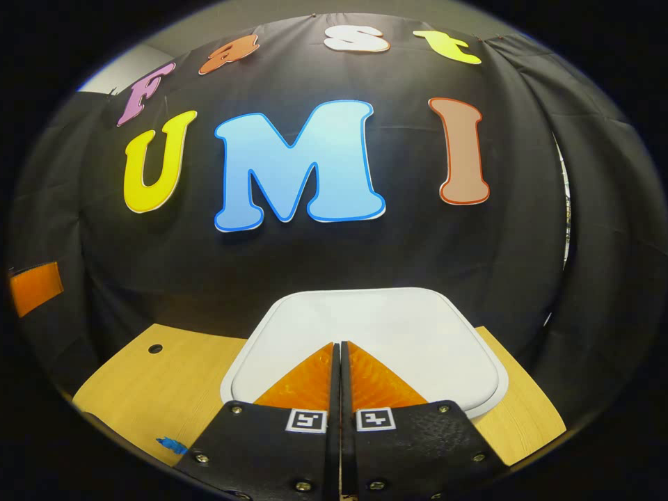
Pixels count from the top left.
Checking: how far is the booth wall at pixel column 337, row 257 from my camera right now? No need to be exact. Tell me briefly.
Somewhere near 43 cm.
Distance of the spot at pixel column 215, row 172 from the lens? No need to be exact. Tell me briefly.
40 cm.
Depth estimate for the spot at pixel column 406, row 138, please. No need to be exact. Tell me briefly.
Approximately 37 cm.
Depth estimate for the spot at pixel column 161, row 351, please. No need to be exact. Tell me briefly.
About 44 cm from the camera.
